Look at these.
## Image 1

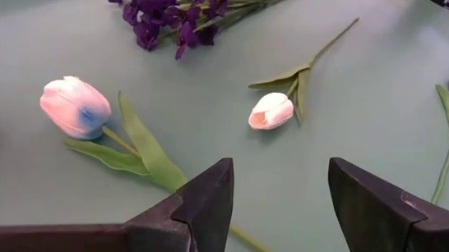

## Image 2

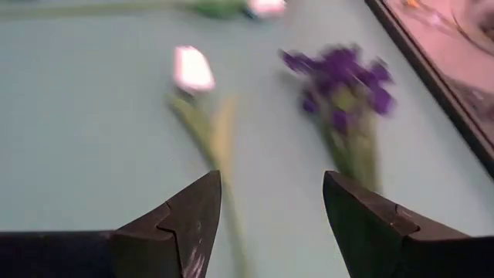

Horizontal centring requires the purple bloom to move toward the left.
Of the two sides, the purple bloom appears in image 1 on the left.
